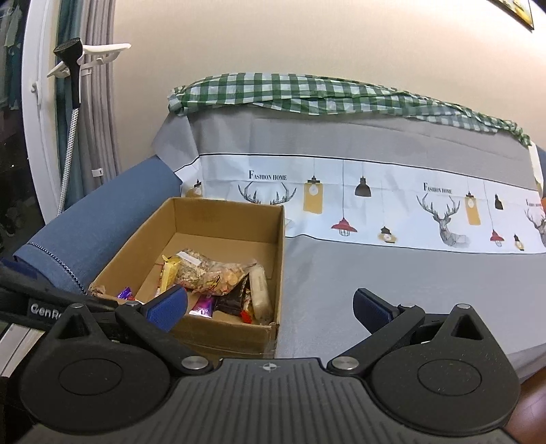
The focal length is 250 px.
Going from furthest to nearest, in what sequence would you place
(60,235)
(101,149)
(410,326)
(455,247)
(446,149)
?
(101,149), (446,149), (455,247), (60,235), (410,326)

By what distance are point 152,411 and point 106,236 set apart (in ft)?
1.579

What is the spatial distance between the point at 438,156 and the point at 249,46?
2.700 ft

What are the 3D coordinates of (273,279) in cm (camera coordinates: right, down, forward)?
(0.4, 10.2, 50.3)

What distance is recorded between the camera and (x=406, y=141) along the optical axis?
767 mm

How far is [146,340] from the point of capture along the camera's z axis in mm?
65

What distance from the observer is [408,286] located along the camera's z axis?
0.525 m

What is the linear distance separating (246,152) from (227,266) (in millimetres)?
493

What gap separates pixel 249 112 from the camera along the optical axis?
778 mm

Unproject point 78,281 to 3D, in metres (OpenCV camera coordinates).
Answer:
(-0.315, 0.086, 0.325)

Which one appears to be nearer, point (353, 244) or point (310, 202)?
point (353, 244)

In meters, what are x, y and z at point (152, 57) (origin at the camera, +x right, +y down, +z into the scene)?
(-0.518, -0.742, 0.838)

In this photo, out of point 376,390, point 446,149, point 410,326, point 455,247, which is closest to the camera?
point 376,390

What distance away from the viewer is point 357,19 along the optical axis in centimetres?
71.3

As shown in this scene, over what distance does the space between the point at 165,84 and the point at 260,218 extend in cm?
78.3

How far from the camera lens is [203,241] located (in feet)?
1.992

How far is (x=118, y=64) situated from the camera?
847 millimetres

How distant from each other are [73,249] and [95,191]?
0.754ft

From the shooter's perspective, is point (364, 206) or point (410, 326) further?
point (364, 206)

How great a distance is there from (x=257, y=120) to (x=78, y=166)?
718 mm

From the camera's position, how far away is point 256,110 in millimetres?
775

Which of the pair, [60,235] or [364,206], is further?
[364,206]

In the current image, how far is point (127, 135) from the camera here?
1.008 m
